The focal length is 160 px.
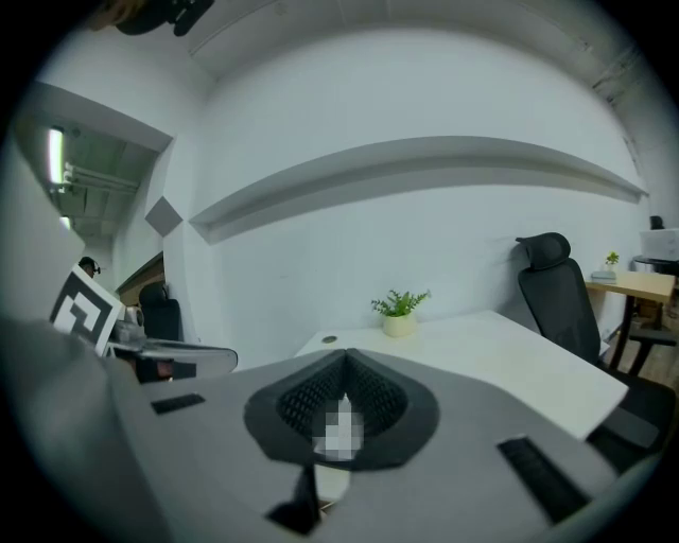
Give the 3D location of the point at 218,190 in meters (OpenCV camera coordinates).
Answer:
(-0.674, -0.427, 0.683)

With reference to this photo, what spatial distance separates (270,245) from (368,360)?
83.6cm

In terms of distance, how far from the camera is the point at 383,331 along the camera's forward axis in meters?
0.631

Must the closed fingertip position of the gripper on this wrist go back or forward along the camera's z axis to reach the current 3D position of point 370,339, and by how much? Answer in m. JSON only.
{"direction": "forward", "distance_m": 0.474}

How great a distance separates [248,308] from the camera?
0.848 m

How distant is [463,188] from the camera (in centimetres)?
58.8

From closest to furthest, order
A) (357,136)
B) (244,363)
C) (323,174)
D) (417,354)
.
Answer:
(417,354) < (357,136) < (323,174) < (244,363)

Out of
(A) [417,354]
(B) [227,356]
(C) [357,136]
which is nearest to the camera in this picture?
(B) [227,356]

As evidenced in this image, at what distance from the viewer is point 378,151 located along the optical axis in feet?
1.829

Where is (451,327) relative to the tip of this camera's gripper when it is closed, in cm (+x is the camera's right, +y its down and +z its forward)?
(42.4, 17.0, 42.2)

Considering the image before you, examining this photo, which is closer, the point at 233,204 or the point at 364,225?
the point at 364,225

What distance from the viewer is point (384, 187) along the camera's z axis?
26.28 inches

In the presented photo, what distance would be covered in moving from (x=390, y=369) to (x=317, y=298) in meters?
0.695

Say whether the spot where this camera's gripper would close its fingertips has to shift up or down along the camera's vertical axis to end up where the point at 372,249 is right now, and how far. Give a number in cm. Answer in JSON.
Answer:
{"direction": "up", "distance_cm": 13.9}

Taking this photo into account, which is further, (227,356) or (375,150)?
(375,150)

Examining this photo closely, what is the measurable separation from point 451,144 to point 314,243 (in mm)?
761

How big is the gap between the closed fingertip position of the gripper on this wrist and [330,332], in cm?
65.5

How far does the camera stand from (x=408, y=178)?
25.28 inches

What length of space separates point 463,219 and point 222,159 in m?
1.296

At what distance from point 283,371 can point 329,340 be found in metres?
0.604

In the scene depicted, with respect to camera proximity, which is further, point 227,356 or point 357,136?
point 357,136

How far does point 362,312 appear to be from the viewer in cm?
70.6

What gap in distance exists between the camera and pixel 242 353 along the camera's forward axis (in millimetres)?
884

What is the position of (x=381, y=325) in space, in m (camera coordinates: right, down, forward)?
(0.173, 0.251, 0.689)

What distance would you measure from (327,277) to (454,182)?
2.438 ft

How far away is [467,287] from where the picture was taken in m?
0.602

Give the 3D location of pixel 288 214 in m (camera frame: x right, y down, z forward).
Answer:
(-0.281, -0.281, 0.773)
